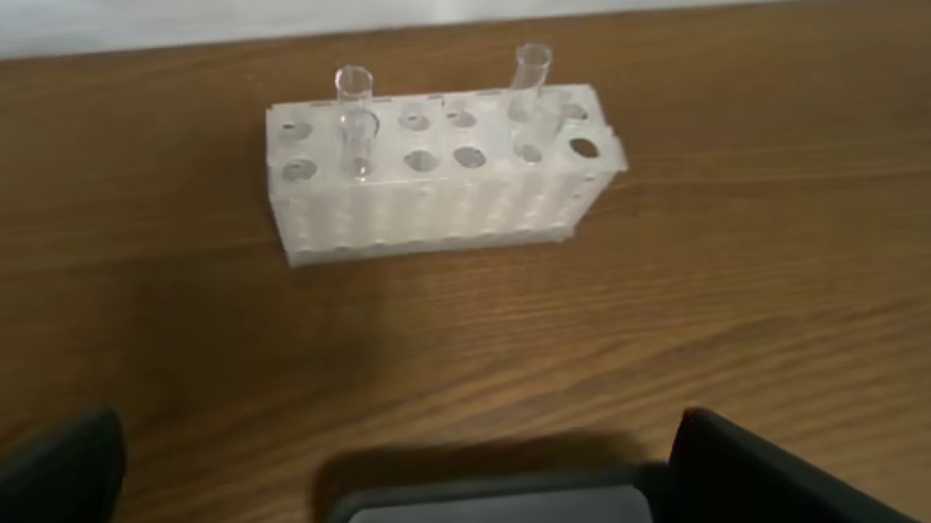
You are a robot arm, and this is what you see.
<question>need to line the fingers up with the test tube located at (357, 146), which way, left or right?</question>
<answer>Left.</answer>
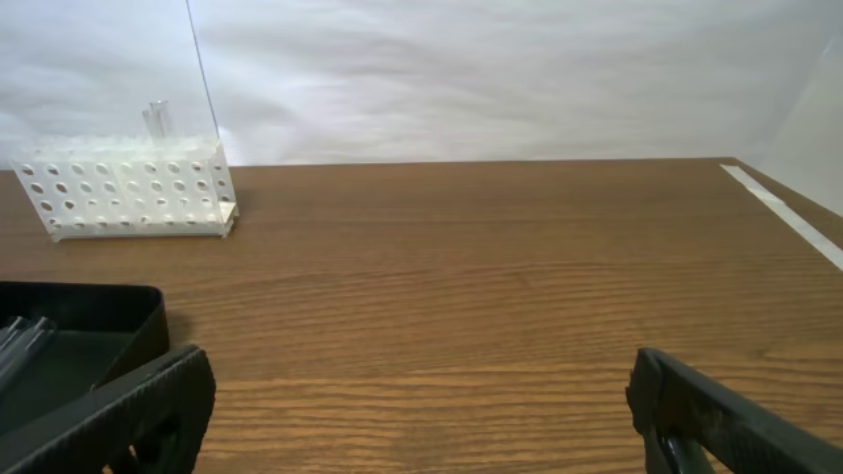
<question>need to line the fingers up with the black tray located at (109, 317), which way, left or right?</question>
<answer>Left.</answer>
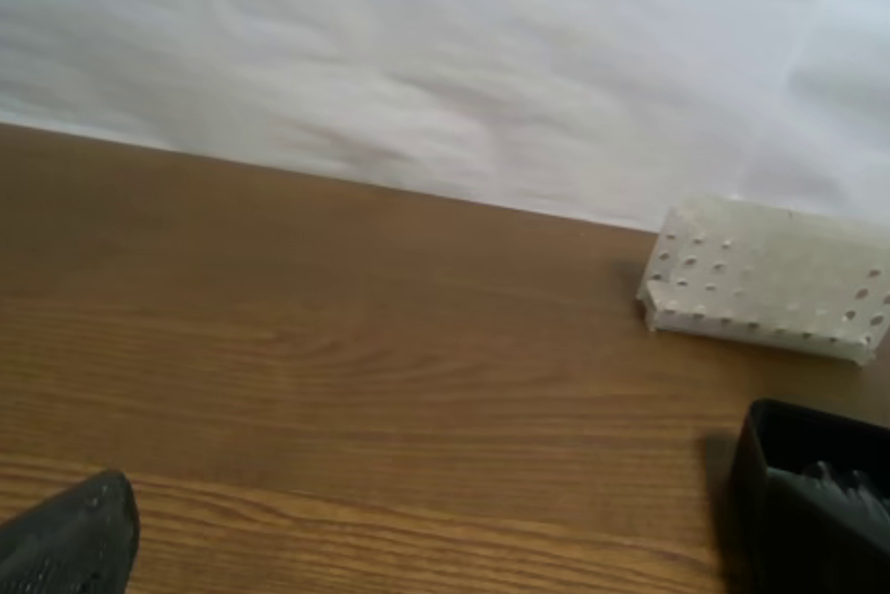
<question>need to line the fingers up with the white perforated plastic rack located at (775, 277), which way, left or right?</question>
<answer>Right.</answer>
